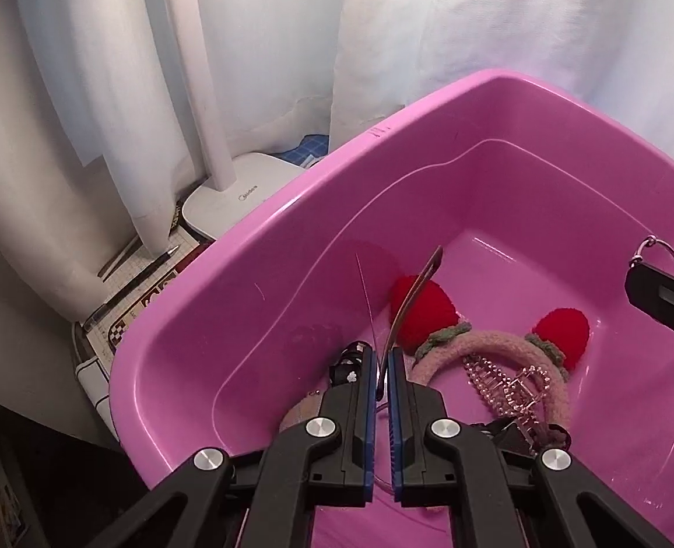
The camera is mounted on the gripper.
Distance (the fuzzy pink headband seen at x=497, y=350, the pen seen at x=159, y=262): 0.361 m
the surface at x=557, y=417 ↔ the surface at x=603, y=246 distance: 0.164 m
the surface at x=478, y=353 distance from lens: 0.285 m
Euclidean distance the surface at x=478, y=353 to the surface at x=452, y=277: 0.087 m
